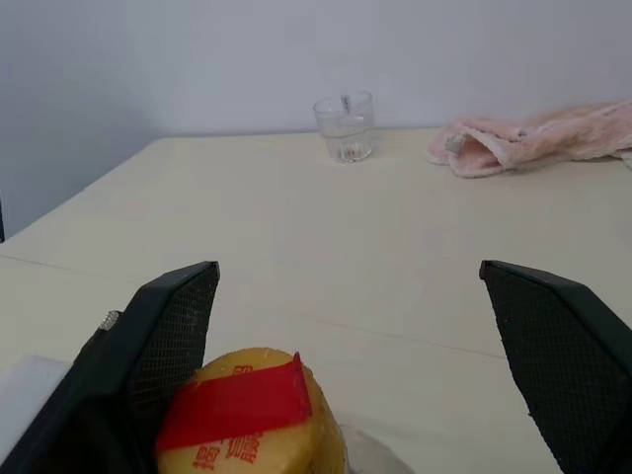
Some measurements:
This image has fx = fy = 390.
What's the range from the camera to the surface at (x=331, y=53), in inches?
22.1 in.
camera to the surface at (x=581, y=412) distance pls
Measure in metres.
0.066 m.
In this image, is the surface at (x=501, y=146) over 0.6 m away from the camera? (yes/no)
No.
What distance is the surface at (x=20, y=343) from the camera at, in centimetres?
39.6 cm.
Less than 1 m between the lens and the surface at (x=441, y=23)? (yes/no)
Yes.
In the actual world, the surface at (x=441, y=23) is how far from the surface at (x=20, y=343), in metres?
0.602 m.
